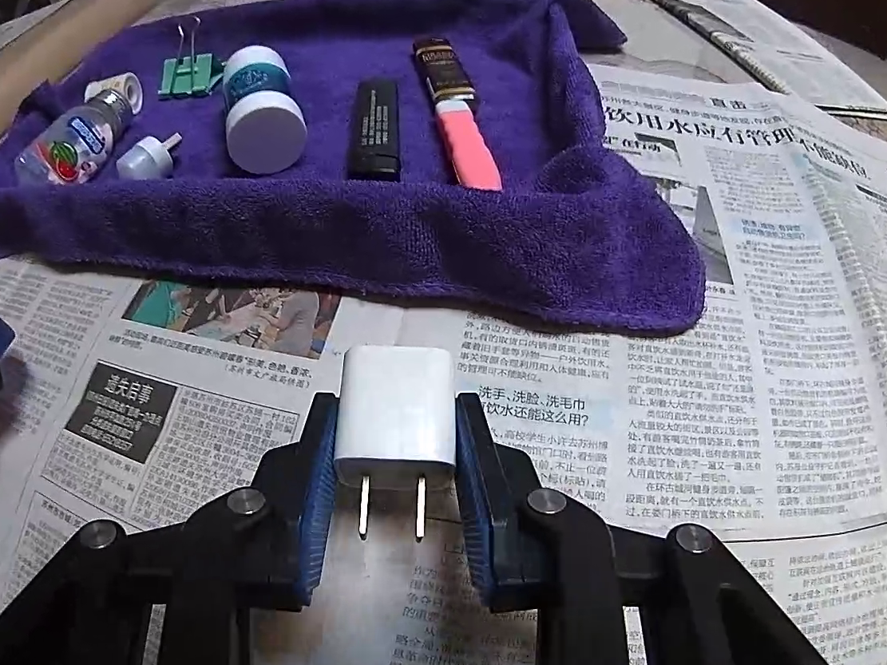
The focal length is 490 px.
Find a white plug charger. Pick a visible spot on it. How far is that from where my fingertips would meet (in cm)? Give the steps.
Where the fingertips would meet: pixel (399, 420), depth ≈ 12.9 cm
White plug charger: pixel (397, 418), depth ≈ 10.4 cm
Ahead = object depth - fingertip depth = 10.4 - 12.9 = -2.5 cm
Right of the fingertips ≈ -0.1 cm
Down from the fingertips ≈ -0.7 cm
Straight-line distance = √(ahead² + right² + down²) = √((-2.5)² + (-0.1)² + (-0.7)²) = 2.6 cm
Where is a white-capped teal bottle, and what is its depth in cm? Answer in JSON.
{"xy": [263, 115], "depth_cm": 19.2}
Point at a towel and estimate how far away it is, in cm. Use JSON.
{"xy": [323, 235], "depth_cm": 16.0}
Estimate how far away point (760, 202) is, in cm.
18.5
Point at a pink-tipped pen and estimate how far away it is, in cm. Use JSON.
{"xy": [463, 123], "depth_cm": 20.6}
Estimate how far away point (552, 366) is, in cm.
14.8
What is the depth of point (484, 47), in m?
0.275
